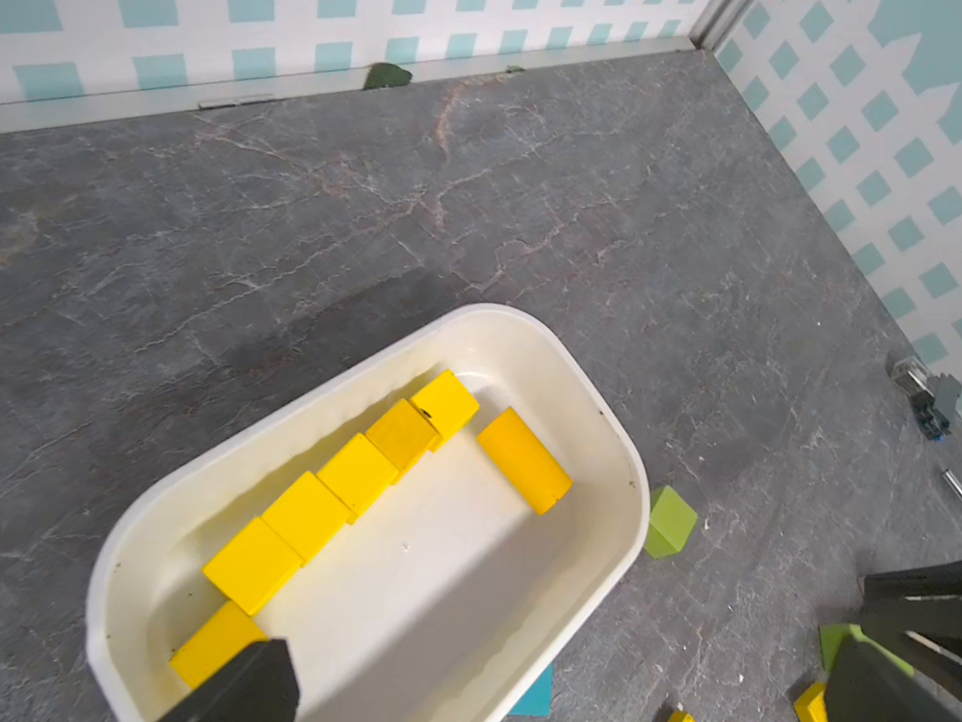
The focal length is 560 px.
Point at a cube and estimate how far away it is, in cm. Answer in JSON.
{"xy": [256, 563], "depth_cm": 25.8}
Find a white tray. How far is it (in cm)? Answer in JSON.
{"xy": [434, 608], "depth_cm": 30.9}
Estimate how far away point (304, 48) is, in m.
0.427
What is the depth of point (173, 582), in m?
0.266
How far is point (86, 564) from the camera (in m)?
0.257
